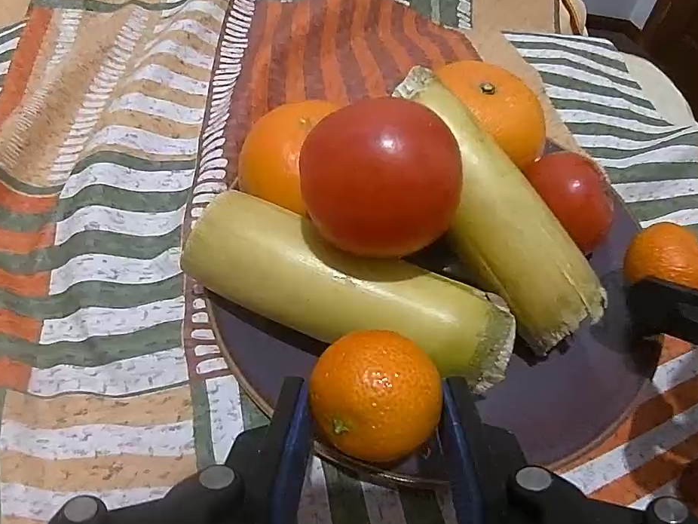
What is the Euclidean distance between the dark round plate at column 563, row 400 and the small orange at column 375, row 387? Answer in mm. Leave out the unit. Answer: 89
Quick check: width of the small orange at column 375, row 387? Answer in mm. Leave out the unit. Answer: 32
